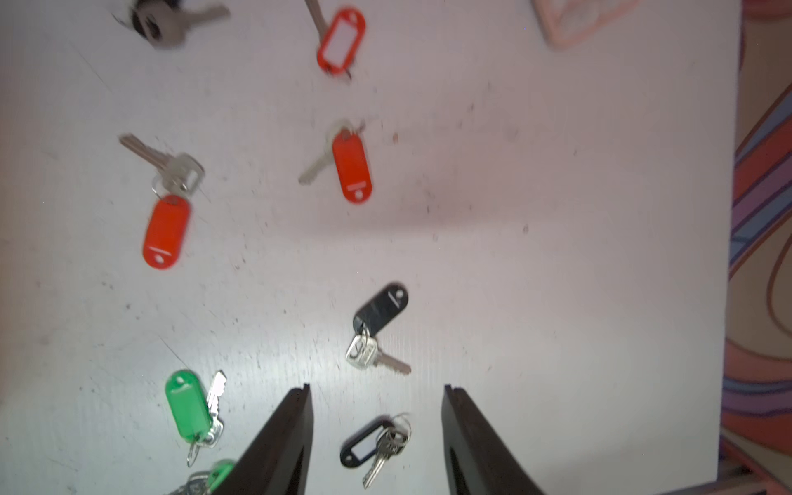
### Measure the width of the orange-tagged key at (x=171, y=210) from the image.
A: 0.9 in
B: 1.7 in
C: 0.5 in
A

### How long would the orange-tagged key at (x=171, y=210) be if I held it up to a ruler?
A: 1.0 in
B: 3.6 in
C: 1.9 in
C

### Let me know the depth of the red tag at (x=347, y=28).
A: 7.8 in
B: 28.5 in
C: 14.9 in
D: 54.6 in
A

